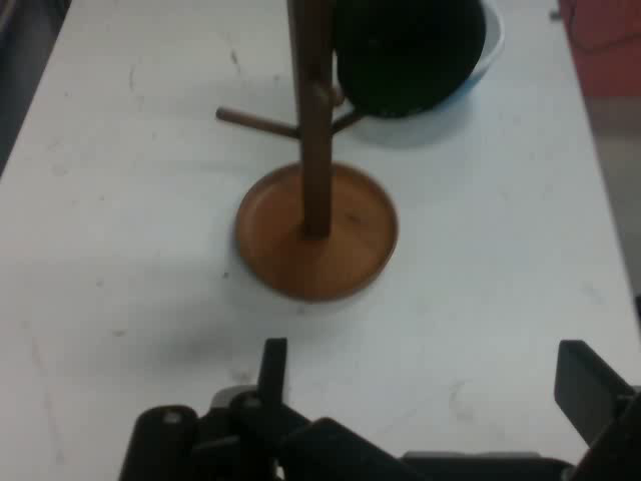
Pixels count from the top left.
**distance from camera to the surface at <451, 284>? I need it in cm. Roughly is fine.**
About 53 cm.

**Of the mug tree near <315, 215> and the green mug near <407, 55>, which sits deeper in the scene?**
The mug tree.

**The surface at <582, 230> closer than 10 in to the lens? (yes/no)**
No.

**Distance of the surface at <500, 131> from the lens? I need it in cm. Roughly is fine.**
About 63 cm.

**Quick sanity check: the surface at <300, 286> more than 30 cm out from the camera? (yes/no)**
Yes.

